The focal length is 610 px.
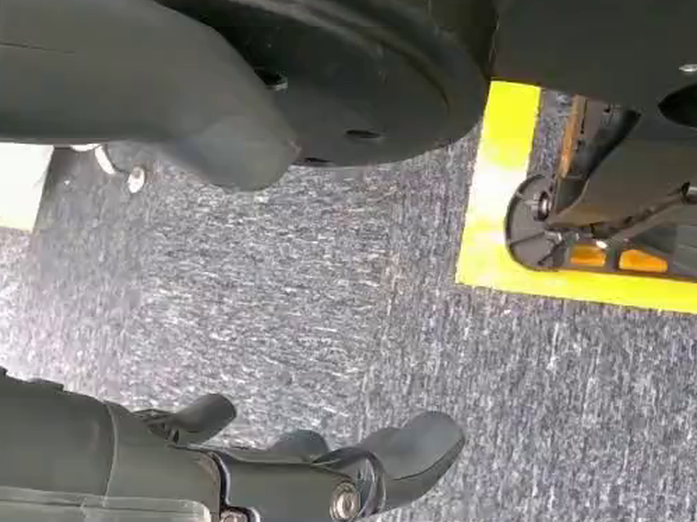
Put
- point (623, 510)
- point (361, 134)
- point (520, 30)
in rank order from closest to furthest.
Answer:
point (361, 134) → point (520, 30) → point (623, 510)

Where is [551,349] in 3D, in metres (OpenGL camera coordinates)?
(0.201, -0.089, -0.620)

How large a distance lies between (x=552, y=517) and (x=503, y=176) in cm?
35.4

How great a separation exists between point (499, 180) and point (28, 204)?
3.560 ft

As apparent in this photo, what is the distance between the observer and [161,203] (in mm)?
1041

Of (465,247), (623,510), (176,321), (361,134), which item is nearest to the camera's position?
(361,134)

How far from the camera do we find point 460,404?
2.177 feet

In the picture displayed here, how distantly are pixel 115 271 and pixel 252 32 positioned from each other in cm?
106.9

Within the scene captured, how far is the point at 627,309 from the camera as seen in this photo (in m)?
0.587

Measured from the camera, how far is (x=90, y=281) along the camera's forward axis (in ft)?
3.699

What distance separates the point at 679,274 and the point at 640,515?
0.709ft

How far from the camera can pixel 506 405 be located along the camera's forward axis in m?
0.634

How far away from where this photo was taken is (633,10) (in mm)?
168

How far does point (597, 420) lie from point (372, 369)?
0.256 m

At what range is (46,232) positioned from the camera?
126.1 centimetres

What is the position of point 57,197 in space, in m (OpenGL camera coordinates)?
(-0.628, 0.138, -1.258)

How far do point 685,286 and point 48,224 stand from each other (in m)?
1.185

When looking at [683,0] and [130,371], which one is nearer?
[683,0]

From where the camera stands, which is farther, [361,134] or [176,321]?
[176,321]

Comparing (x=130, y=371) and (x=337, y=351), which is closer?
(x=337, y=351)

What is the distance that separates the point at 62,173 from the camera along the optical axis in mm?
1265

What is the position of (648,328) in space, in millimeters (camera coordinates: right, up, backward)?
(273, -62, -572)

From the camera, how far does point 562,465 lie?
591mm
